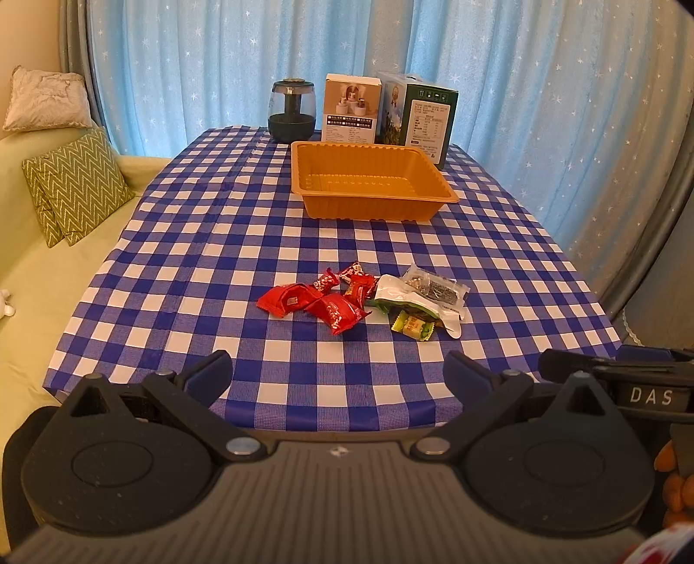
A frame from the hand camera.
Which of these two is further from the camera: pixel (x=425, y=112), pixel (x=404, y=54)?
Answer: Pixel (x=404, y=54).
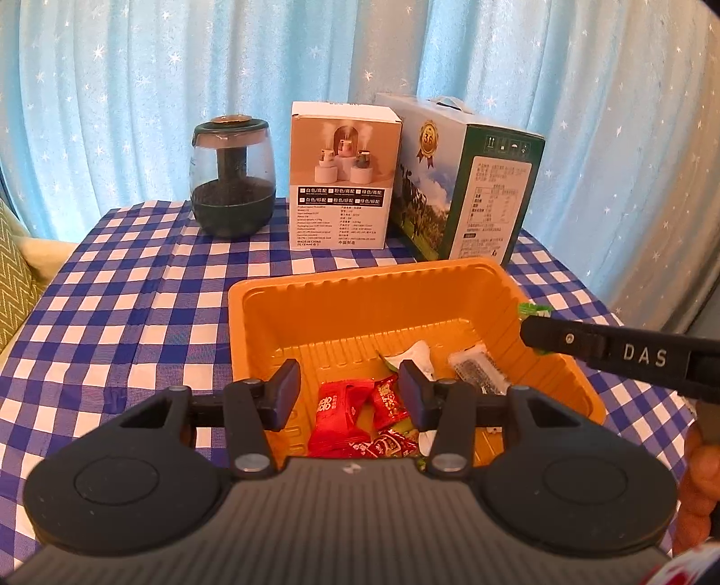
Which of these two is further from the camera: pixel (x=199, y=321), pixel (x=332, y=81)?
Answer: Pixel (x=332, y=81).
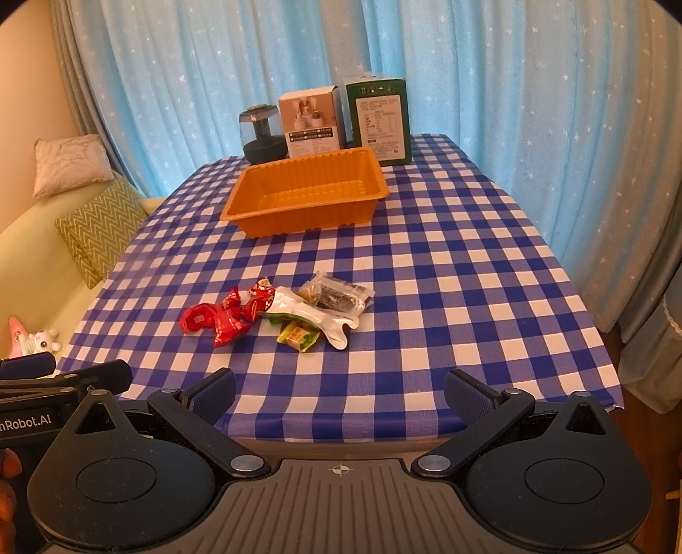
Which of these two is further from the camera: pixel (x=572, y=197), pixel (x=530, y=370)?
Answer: Pixel (x=572, y=197).
